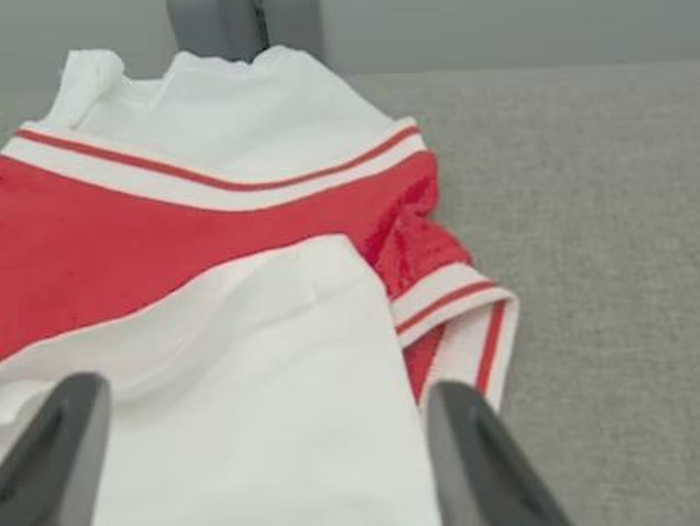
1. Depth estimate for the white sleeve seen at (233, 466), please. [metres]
About 0.199 metres.
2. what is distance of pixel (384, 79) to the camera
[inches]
The depth is 13.8 inches.
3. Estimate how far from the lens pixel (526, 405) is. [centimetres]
That's 22.1 centimetres.
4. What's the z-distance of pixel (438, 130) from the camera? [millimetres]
Around 308 millimetres.
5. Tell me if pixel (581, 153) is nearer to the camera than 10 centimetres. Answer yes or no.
No.
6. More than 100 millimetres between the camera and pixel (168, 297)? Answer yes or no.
Yes.
